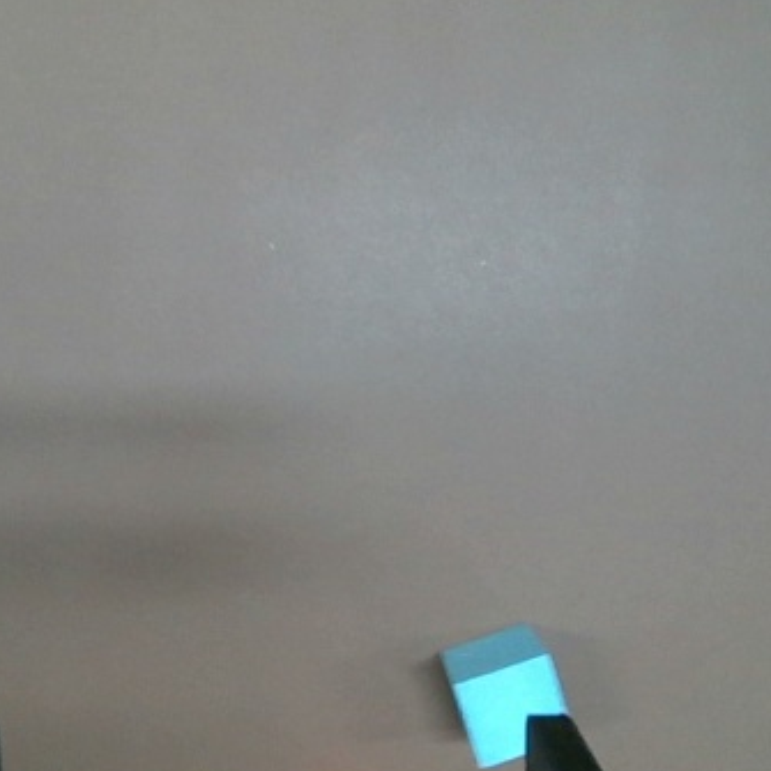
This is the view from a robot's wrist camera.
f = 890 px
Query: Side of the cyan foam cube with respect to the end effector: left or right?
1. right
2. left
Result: 1
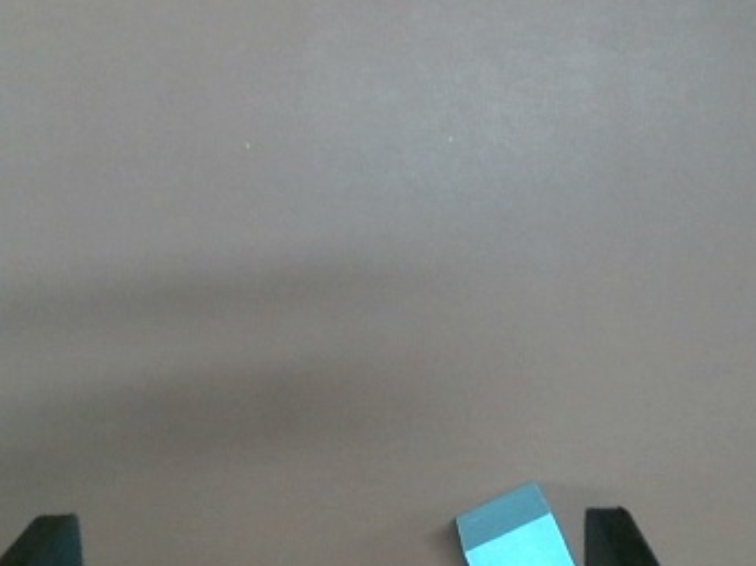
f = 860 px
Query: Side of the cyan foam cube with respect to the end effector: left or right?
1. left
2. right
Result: 2
